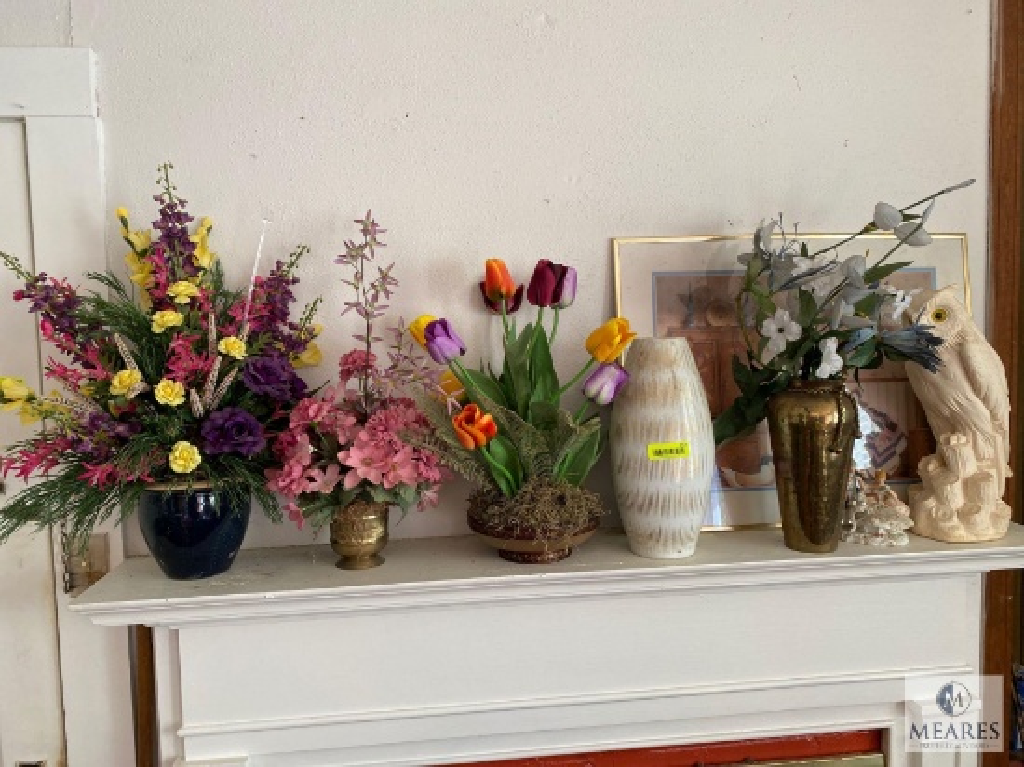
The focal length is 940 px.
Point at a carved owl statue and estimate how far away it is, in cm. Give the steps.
Pixel: (961, 427)
Opposite edges: (952, 287), (967, 540)
Apparent size = √((967 - 952)² + (540 - 287)²) = 253 px
Actual size ≈ 38.3 cm
Distance from the camera = focal length · actual size / apparent size = 940 · 38.3 / 253 = 142.3 cm
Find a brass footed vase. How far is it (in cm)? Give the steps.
Pixel: (812, 460)
Opposite edges: (810, 551), (812, 382)
Apparent size = √((812 - 810)² + (551 - 382)²) = 169 px
Actual size ≈ 24.4 cm
Distance from the camera = focal length · actual size / apparent size = 940 · 24.4 / 169 = 135.7 cm
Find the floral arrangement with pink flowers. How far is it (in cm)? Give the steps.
Pixel: (360, 414)
Opposite edges: (326, 522), (382, 231)
Apparent size = √((382 - 326)² + (522 - 231)²) = 296 px
Actual size ≈ 40.3 cm
Distance from the camera = focal length · actual size / apparent size = 940 · 40.3 / 296 = 128.0 cm
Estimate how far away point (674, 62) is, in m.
1.49
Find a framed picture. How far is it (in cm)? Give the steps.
Pixel: (717, 334)
Opposite edges: (613, 259), (933, 438)
Apparent size = √((933 - 613)² + (438 - 259)²) = 367 px
Actual size ≈ 58.1 cm
Distance from the camera = focal length · actual size / apparent size = 940 · 58.1 / 367 = 148.8 cm
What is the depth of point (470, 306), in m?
1.46
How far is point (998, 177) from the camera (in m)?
1.56
